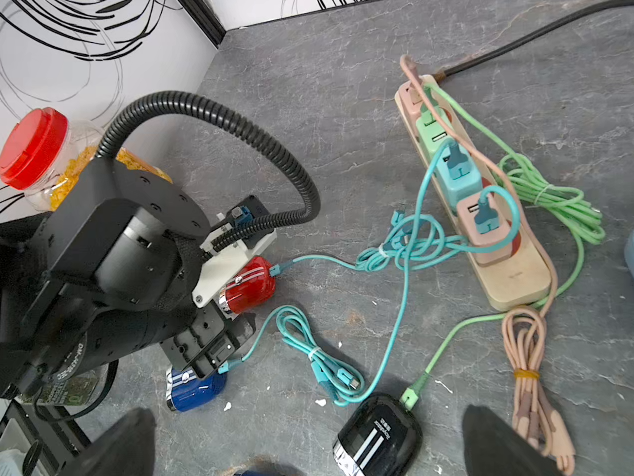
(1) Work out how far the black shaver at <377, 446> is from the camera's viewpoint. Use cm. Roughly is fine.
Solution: 27
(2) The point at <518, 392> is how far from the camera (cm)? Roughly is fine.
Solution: 25
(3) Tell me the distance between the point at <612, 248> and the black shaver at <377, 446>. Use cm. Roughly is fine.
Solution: 24
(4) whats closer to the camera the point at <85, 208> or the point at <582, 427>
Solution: point at <85, 208>
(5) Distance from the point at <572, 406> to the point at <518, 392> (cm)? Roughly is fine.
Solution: 4
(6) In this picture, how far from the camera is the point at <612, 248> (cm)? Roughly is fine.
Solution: 27
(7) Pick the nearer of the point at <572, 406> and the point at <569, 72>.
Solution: point at <572, 406>
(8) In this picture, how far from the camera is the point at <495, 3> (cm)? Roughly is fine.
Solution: 41
